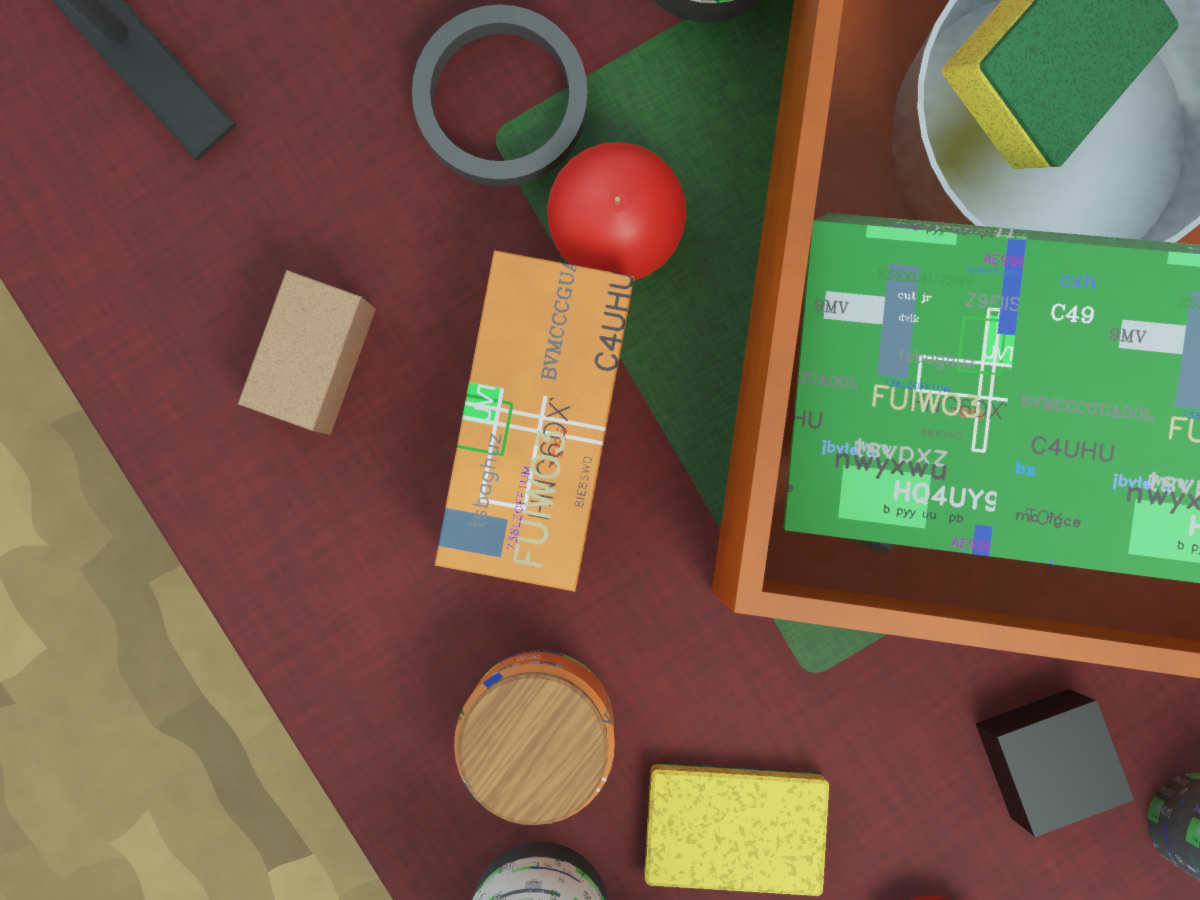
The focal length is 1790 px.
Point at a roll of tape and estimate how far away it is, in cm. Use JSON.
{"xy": [474, 30], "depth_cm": 98.1}
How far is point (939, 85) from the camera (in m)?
0.99
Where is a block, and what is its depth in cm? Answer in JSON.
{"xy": [1054, 762], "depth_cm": 93.5}
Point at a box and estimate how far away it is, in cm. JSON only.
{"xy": [307, 353], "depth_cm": 93.3}
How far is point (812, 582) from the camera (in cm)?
99.0
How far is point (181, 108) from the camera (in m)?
0.99
